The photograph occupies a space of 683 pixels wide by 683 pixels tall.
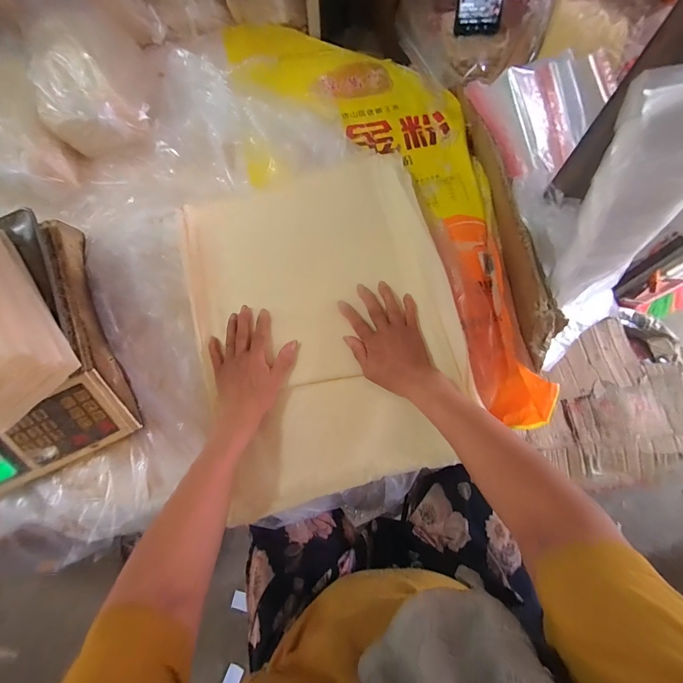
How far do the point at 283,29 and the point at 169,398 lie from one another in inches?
30.39

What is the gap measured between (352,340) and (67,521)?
0.43 metres

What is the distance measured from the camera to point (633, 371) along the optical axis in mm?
854

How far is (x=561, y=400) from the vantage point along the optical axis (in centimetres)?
84.9

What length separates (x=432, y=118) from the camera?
0.64m

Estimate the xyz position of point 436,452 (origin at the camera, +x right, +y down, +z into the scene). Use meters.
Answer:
(0.120, 0.141, 0.447)

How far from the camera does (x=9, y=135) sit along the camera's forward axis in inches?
20.13

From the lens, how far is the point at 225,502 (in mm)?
395

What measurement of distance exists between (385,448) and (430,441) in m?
0.06

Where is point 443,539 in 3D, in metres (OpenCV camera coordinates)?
(0.141, 0.273, 0.485)

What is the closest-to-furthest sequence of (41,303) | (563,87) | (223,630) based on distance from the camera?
(41,303) < (563,87) < (223,630)

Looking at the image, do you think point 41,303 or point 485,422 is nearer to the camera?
point 485,422

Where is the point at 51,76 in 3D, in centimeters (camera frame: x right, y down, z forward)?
(-43.6, -39.8, 52.8)

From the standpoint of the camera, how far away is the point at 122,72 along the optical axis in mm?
600

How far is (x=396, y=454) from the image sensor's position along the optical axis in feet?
1.48

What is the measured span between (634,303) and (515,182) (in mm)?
780

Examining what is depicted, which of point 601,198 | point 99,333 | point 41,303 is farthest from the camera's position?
point 99,333

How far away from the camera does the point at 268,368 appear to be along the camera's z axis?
0.47 metres

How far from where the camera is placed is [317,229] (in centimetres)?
58.3

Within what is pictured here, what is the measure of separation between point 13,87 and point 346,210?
0.51 metres

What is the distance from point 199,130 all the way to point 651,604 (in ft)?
2.52

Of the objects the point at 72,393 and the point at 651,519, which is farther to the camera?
the point at 651,519

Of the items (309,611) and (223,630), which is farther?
(223,630)
